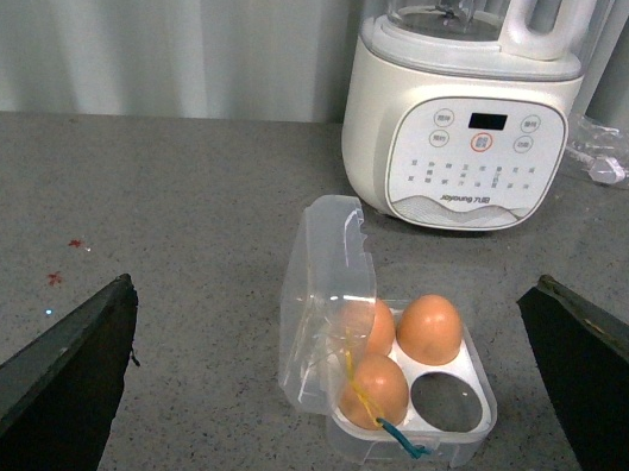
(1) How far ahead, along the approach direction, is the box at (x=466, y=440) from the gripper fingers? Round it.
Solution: 8 cm
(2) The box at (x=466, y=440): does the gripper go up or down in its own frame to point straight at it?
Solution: down
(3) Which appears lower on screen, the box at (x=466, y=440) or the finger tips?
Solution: the box at (x=466, y=440)
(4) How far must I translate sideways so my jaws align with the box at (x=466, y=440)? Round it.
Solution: right: 9 cm
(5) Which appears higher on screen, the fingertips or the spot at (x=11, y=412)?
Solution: the fingertips
